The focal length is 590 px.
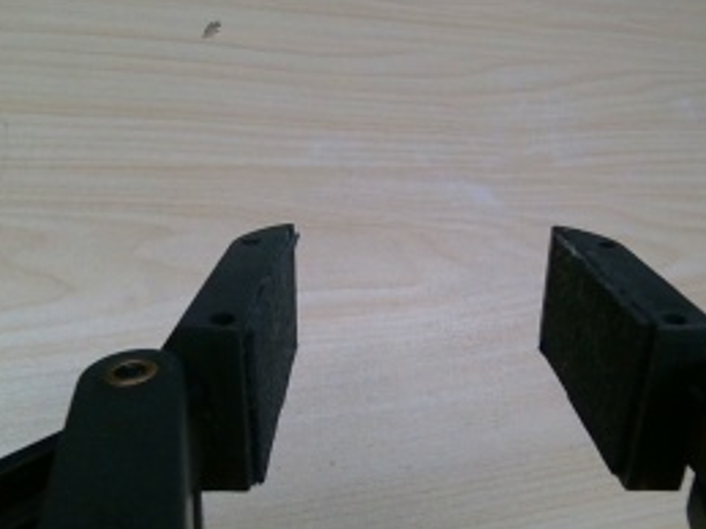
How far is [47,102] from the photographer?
0.237 metres

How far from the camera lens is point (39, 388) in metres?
0.169

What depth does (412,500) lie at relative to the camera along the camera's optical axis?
0.168 meters

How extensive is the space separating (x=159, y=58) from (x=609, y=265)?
23.2cm

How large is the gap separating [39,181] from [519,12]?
28.7 cm

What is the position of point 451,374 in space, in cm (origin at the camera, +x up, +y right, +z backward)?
(-3.7, 3.3, -19.6)

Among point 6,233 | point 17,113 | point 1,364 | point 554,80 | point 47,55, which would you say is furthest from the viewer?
point 554,80

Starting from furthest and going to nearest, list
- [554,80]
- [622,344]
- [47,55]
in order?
[554,80] > [47,55] > [622,344]

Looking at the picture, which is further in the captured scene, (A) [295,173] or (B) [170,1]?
(B) [170,1]

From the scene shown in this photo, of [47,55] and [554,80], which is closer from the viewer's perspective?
[47,55]

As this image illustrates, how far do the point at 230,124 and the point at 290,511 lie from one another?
0.515 feet

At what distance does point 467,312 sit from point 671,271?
103 millimetres

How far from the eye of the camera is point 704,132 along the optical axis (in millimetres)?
321

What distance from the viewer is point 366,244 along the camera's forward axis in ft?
0.734

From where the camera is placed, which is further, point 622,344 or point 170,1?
point 170,1

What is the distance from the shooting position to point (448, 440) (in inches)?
7.14

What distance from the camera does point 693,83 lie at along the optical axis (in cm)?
35.3

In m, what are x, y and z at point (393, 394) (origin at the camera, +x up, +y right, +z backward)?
(-0.041, 0.013, -0.188)

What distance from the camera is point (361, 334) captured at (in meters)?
0.199

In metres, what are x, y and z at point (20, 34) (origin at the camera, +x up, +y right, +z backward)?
(0.097, -0.140, -0.258)

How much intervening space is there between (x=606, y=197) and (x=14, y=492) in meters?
0.259

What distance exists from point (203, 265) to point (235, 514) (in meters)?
0.083

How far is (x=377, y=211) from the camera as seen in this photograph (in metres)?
0.235
